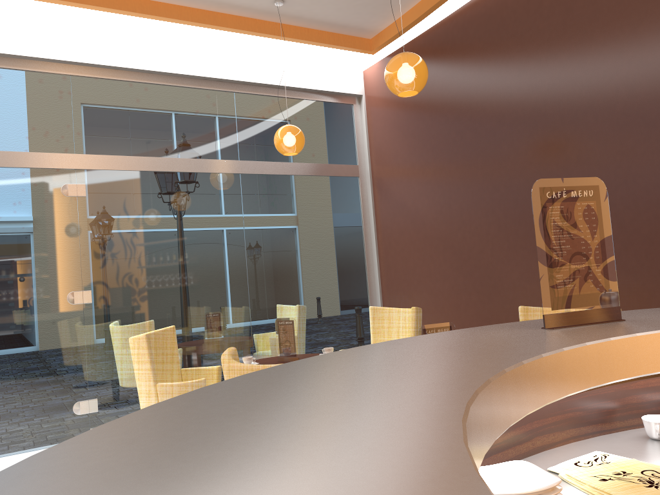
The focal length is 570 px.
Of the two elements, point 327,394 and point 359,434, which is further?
point 327,394

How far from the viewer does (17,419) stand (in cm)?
493

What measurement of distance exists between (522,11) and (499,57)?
418 mm

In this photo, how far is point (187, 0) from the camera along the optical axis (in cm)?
537

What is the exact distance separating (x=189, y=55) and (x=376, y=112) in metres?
2.24

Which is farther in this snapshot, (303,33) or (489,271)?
(303,33)

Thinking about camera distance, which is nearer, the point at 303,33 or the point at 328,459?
the point at 328,459

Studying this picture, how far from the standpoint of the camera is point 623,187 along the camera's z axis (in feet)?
13.1

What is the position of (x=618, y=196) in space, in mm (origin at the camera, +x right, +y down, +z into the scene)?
(2038, -362, 4039)

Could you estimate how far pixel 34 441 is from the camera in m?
4.98

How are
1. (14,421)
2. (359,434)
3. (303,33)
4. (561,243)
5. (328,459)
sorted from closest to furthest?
(328,459)
(359,434)
(561,243)
(14,421)
(303,33)

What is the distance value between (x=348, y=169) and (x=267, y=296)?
72.9 inches

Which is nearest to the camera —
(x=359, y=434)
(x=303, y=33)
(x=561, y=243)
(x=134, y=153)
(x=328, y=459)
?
(x=328, y=459)

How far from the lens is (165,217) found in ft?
18.8

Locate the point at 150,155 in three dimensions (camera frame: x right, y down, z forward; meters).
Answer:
(-1.79, -0.92, 5.71)

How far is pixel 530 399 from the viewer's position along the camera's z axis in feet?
3.52

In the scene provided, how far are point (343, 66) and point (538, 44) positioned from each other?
275 centimetres

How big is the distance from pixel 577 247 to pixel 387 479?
1.29m

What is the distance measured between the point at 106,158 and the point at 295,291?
94.2 inches

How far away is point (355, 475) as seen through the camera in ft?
1.72

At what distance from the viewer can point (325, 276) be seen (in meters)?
6.61

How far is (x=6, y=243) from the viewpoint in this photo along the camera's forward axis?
501 cm

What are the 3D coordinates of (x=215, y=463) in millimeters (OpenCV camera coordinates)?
(-119, 225, 597)
